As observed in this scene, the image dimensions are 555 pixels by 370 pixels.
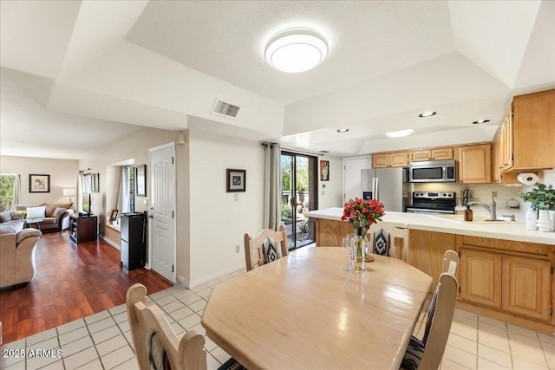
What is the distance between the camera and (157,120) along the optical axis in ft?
8.36

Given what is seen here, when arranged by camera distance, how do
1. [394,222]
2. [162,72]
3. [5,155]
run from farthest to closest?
[5,155] → [394,222] → [162,72]

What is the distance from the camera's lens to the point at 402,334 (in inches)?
37.6

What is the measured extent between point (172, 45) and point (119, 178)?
5.25 meters

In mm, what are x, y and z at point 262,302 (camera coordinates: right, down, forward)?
(-79, 616, 1208)

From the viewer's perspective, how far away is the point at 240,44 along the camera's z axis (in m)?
1.83

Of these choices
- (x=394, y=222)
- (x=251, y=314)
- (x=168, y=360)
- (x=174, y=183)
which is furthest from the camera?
(x=174, y=183)

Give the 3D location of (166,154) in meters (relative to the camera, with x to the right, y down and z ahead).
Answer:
(-1.64, -0.45, 3.43)

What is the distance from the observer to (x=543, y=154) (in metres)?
1.93

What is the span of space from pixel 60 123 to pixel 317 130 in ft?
13.4

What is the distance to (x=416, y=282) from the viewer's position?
147 cm

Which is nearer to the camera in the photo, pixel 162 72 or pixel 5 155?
pixel 162 72

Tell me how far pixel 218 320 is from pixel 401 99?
2445mm

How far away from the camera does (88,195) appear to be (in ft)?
20.5

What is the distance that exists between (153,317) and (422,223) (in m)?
2.82

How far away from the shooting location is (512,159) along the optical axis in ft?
6.98

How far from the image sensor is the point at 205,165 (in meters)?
3.22

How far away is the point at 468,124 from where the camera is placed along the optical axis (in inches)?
112

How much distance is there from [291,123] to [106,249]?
15.9ft

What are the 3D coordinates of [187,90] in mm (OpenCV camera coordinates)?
(-886, -933, 2281)

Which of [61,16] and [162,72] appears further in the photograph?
[162,72]

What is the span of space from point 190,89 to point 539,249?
3.59m

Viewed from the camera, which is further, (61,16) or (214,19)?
(214,19)
